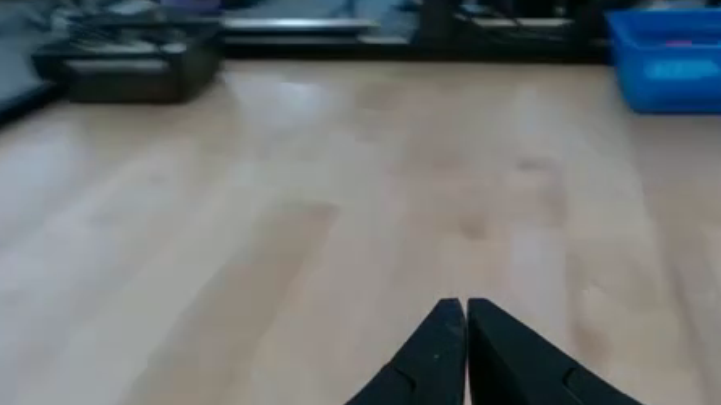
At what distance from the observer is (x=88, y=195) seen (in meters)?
0.381

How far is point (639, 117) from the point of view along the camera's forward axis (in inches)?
15.90

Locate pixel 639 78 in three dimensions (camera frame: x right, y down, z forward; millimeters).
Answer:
(218, -97, 394)

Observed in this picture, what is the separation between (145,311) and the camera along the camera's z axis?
0.270 m

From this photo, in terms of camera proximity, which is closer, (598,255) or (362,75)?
(598,255)

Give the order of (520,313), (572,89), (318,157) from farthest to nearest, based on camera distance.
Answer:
(572,89) > (318,157) > (520,313)

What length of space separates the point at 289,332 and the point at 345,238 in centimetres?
7.5

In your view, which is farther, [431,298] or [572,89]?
[572,89]

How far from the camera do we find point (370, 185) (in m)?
0.354

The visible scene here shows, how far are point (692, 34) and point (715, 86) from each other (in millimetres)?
95

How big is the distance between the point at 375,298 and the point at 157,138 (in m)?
0.278

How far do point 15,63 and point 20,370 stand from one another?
158.92 inches

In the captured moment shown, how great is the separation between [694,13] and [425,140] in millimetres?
274

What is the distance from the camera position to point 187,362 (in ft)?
0.780

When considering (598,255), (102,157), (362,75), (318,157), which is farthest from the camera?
(362,75)

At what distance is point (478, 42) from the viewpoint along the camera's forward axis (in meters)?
0.541

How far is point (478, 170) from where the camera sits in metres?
0.357

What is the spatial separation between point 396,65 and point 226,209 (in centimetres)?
28.7

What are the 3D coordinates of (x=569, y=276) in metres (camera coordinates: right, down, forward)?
(0.106, 0.037, 0.256)

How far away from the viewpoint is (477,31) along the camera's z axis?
0.555 m

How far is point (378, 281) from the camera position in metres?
0.271

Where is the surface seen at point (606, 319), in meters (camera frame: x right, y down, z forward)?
(0.113, 0.054, 0.229)

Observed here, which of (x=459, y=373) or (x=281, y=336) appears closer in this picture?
(x=459, y=373)
